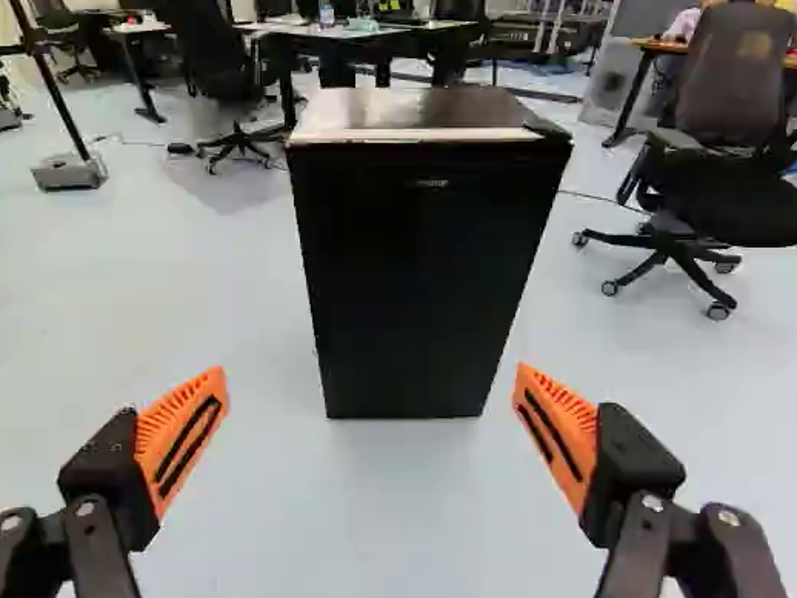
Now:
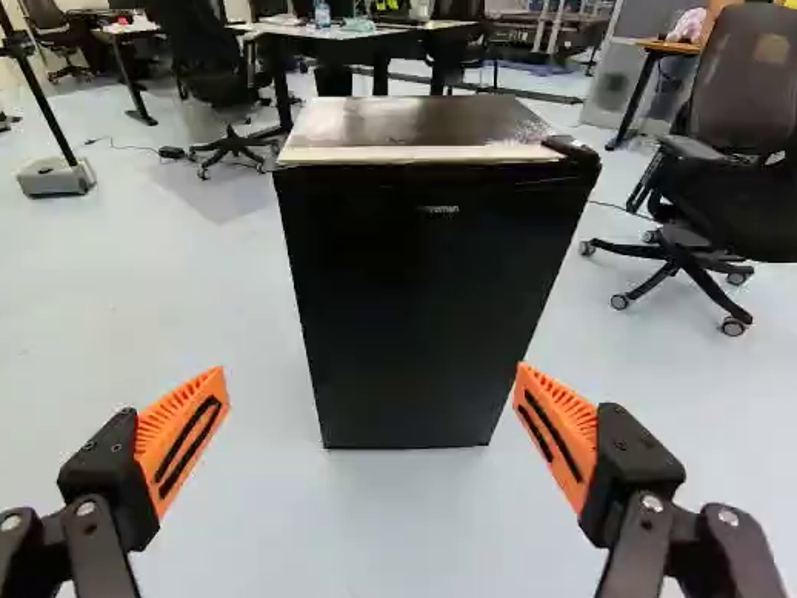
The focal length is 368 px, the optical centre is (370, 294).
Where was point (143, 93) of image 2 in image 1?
[152, 91]
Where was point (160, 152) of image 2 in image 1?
[169, 148]
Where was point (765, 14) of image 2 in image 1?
[748, 13]
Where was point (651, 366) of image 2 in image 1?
[638, 347]
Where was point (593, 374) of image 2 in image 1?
[582, 354]
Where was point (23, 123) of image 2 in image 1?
[35, 120]
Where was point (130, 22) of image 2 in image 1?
[139, 22]
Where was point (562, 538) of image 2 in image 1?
[548, 498]
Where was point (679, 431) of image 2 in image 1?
[662, 405]
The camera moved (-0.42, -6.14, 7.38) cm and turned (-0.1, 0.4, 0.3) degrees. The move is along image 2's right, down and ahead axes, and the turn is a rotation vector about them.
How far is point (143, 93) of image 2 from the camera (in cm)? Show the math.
Same point in image 1: (152, 91)
Lens distortion: small
With the camera's turn undone = (152, 91) rotated by (0.1, -0.4, -0.3) degrees = (147, 90)
Parallax in x = 147 - 143 = 4 px, too small to triangulate
Depth ≈ 458.0 cm
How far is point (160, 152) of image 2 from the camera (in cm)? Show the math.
Same point in image 1: (169, 148)
Lens distortion: small
With the camera's turn undone = (169, 148) rotated by (0.1, -0.4, -0.3) degrees = (165, 148)
Parallax in x = 165 - 160 = 5 px, too small to triangulate
Depth ≈ 278.5 cm
